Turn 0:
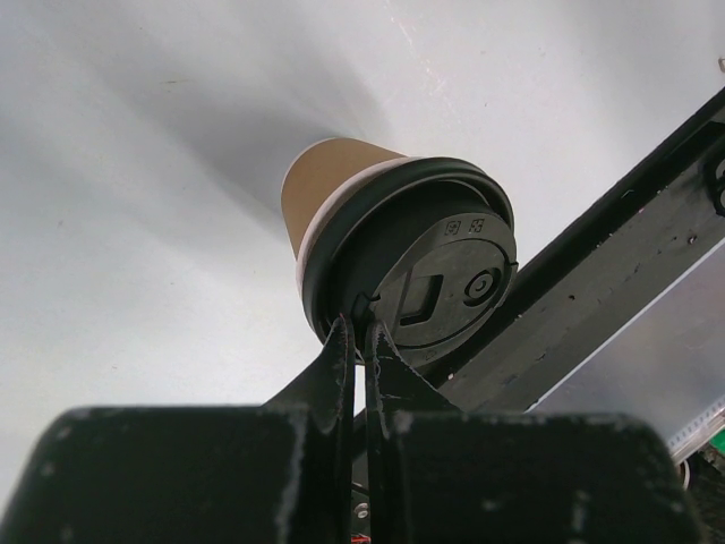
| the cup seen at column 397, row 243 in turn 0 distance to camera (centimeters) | 14 |
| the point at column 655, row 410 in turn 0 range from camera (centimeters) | 57 |
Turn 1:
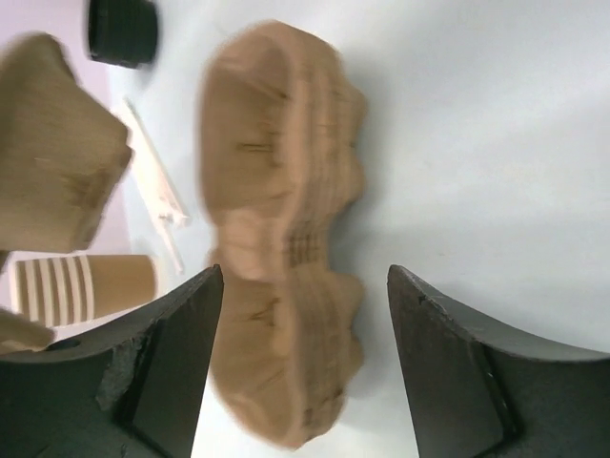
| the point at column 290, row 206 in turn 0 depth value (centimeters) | 22 |
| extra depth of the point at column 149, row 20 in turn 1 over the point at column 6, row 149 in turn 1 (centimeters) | 29 |
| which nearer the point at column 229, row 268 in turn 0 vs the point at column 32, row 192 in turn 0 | point at column 32, row 192 in turn 0 |
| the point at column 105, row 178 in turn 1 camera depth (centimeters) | 17 |
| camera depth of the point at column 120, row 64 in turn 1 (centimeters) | 44 |
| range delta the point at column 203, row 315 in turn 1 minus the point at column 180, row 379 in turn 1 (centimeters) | 2 |
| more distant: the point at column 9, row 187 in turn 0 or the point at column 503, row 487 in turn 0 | point at column 9, row 187 in turn 0 |
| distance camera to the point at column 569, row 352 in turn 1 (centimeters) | 7 |
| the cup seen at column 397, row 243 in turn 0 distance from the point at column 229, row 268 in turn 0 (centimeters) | 15 |
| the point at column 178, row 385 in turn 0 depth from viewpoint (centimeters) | 28 |
